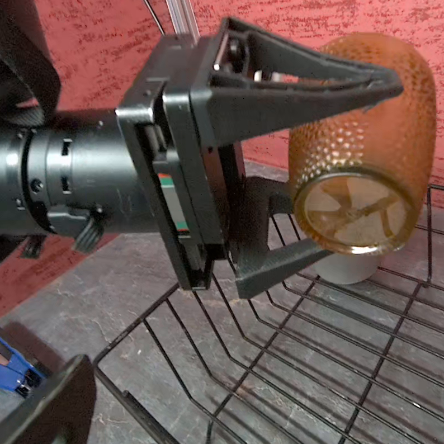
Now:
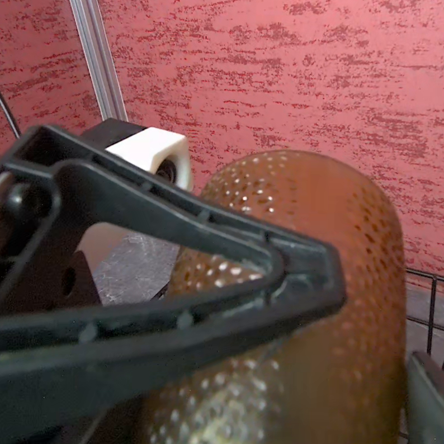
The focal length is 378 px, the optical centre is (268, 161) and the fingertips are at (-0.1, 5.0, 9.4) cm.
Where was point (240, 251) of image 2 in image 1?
[345, 74]
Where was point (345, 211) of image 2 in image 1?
[399, 62]
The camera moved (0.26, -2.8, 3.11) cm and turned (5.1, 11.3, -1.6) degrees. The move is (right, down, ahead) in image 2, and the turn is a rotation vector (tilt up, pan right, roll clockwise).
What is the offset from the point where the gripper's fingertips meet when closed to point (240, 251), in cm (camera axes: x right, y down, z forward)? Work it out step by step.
Same point in image 1: (345, 74)
Lens distortion: small, but non-square pixels can throw off triangulation
Depth ~ 8.4 cm
Right of the camera = (x - centre x) * depth / focal length = (240 - 268) * 8.4 / 378 = -0.6 cm
Down from the camera = (y - centre y) * depth / focal length = (251 - 161) * 8.4 / 378 = 2.0 cm
From the fingertips = (right, down, depth) - fingertips = (-0.6, 2.0, 8.4) - (-0.1, 5.0, 9.4) = (-0.5, -3.0, -1.0) cm
Between the fingers? no
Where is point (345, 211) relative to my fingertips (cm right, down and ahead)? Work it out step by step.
Same point in image 1: (399, 62)
Lens distortion: small, but non-square pixels can throw off triangulation
Depth ~ 9.9 cm
Right of the camera = (x - centre x) * depth / focal length = (345 - 268) * 9.9 / 378 = 2.0 cm
Down from the camera = (y - centre y) * depth / focal length = (211 - 161) * 9.9 / 378 = 1.3 cm
From the fingertips = (right, down, depth) - fingertips = (2.0, 1.3, 9.9) - (-0.1, 5.0, 9.4) = (2.1, -3.7, 0.5) cm
Between the fingers? no
